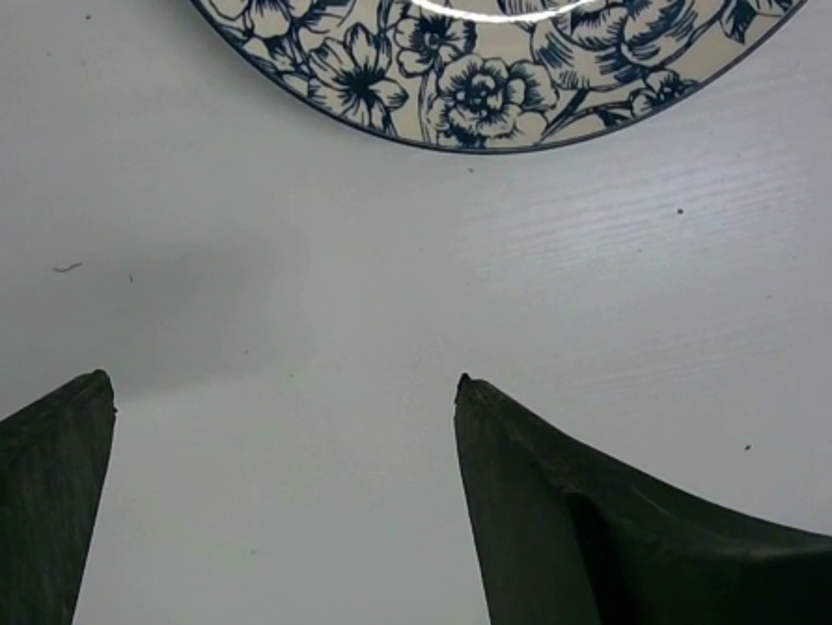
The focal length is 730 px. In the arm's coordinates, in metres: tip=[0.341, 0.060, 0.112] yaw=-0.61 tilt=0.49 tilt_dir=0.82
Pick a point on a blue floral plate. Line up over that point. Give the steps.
Blue floral plate: at (493, 2)
Going straight down, the gripper lands at: (272, 239)
Gap right in the picture ≈ 0.066 m
Gap up in the picture ≈ 0.073 m
Picture right, in the arm's axes = (cos(yaw), sin(yaw)) = (cos(-0.61), sin(-0.61)) = (0.820, -0.573)
Picture up, in the arm's axes = (-sin(yaw), cos(yaw)) = (0.573, 0.820)
Move = gap right × picture right + gap up × picture up = 0.066 × (0.820, -0.573) + 0.073 × (0.573, 0.820) = (0.096, 0.022) m
Target = tip + move = (0.341, 0.060) + (0.096, 0.022) = (0.437, 0.082) m
Distance to move = √(0.096² + 0.022²) = 0.098 m
Lined up before moving (within 0.02 m)? 0.098 ≥ 0.02, so no
